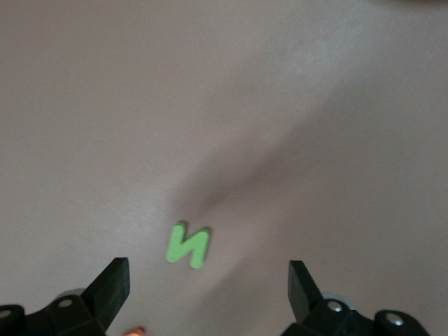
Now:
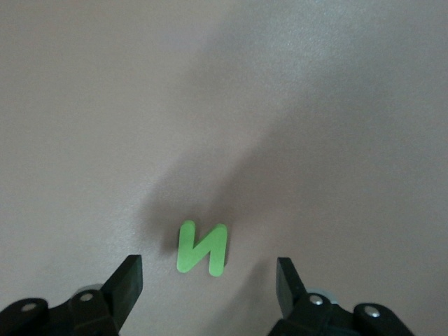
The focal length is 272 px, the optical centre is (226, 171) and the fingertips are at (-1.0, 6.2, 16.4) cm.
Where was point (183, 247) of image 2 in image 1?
[173, 242]
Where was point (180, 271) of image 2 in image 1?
[167, 260]
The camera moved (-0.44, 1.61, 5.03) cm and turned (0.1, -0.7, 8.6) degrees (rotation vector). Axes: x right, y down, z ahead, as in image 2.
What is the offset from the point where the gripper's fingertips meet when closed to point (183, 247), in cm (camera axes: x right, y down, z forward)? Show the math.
Same point in image 1: (173, 242)
Lens distortion: small
Without the rotation = (173, 242) rotated by (-0.1, 0.7, -8.6) degrees = (188, 249)
Shift in x = 188 − 183 = 5 px, too small to triangulate
Depth by eye ≈ 17.1 cm
Right of the camera = (x − centre x) × depth ÷ focal length = (183 − 226) × 17.1 ÷ 272 = -2.7 cm
Down from the camera = (y − centre y) × depth ÷ focal length = (247 − 171) × 17.1 ÷ 272 = 4.8 cm
From the fingertips = (right, down, depth) − fingertips = (-2.7, 4.8, 17.1) − (-1.0, 6.2, 16.4) = (-1.7, -1.4, 0.7) cm
Would the fingertips close on that exact spot? maybe
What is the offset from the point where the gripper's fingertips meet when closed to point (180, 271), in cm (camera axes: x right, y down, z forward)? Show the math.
Same point in image 1: (167, 260)
Lens distortion: small
Without the rotation = (167, 260) rotated by (-0.1, 0.7, -8.6) degrees = (184, 268)
Shift in x = 184 − 180 = 4 px, too small to triangulate
Depth by eye ≈ 17.3 cm
Right of the camera = (x − centre x) × depth ÷ focal length = (180 − 226) × 17.3 ÷ 272 = -2.9 cm
Down from the camera = (y − centre y) × depth ÷ focal length = (271 − 171) × 17.3 ÷ 272 = 6.4 cm
From the fingertips = (right, down, depth) − fingertips = (-2.9, 6.4, 17.3) − (-1.0, 6.2, 16.4) = (-1.9, 0.2, 0.9) cm
Would the fingertips close on that exact spot? maybe
